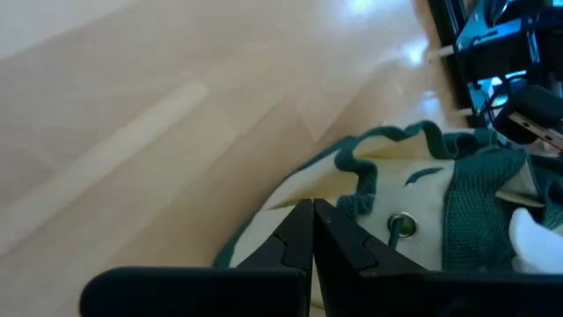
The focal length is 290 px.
1. Assess if the spot at (288, 163) is at a larger distance from the camera than the spot at (353, 226).
Yes.
2. Assess if the spot at (44, 92) is at a larger distance from the camera than the spot at (456, 12).
No.
3. Assess if the spot at (120, 224) is at a larger distance from the camera than the spot at (274, 95).
No.
4. Work out how far the spot at (296, 164) is from the camera's viewpoint.
About 22.2 centimeters.
5. Please determine how far apart the spot at (274, 95) and the spot at (44, 92) are.
About 13.3 centimeters.
6. Roughly how far is the spot at (120, 224) from the spot at (296, 164) in the actual scene?
About 12.5 centimeters.
